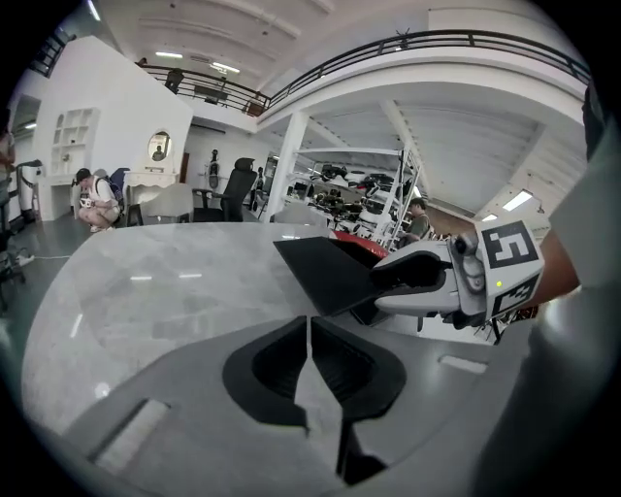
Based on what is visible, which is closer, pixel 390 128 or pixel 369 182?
pixel 369 182

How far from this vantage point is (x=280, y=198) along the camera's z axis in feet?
9.018

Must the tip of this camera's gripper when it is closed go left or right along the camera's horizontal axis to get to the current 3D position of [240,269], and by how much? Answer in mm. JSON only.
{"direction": "left", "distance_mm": 161}

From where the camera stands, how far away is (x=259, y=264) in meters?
0.343

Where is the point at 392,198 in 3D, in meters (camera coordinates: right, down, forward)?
(0.766, -0.433, 1.218)

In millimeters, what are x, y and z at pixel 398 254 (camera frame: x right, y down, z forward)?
(128, 14, 193)

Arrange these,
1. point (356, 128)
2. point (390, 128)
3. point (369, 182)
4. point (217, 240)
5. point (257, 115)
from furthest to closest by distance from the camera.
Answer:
point (257, 115)
point (356, 128)
point (390, 128)
point (369, 182)
point (217, 240)

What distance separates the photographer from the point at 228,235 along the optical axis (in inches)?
17.21

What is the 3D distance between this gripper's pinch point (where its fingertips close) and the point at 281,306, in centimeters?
15.6

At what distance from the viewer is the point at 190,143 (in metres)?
3.301

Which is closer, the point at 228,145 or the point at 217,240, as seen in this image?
the point at 217,240

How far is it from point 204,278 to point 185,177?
494.4cm

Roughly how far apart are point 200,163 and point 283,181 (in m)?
3.715

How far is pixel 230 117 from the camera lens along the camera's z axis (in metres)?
3.112

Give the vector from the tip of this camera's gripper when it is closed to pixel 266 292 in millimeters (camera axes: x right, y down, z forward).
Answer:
(-90, 36, 153)

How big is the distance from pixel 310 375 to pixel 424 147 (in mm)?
3774

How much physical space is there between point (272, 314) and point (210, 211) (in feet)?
6.088

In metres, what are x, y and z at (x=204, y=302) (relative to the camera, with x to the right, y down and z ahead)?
(-0.166, 0.090, 0.192)

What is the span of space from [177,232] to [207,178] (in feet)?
17.961

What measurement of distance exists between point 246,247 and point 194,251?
14.3 centimetres

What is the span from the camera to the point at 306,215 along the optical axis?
1631mm

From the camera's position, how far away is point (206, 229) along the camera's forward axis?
426mm

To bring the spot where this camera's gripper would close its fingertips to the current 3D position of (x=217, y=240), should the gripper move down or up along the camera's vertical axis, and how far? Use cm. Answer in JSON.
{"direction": "up", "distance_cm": 6.8}

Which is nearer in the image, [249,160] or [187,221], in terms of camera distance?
[187,221]

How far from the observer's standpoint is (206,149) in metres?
3.719

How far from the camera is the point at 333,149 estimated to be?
68.08 inches

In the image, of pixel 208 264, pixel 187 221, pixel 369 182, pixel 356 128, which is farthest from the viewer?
pixel 356 128
